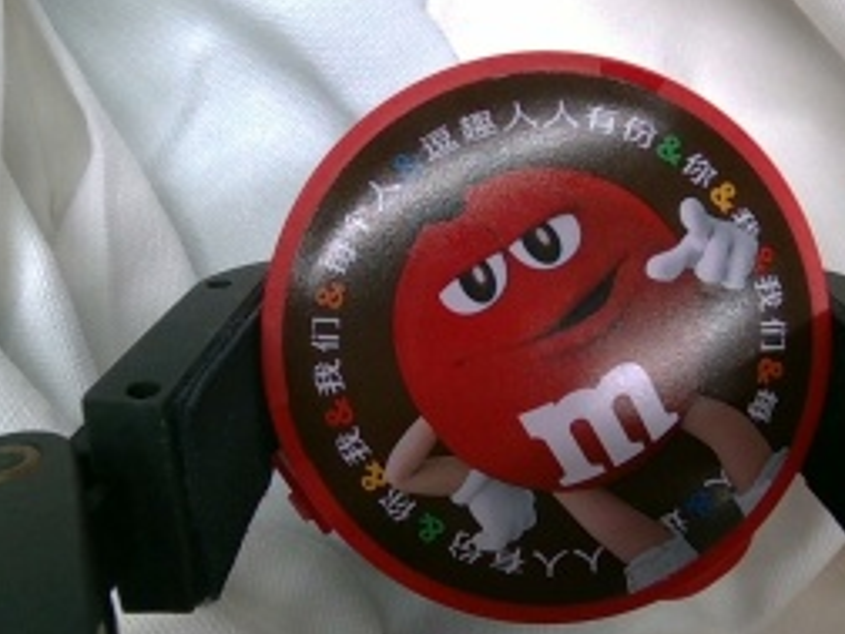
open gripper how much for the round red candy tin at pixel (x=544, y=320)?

roughly 5.7 cm

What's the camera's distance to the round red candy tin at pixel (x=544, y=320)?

7.1 cm from the camera.

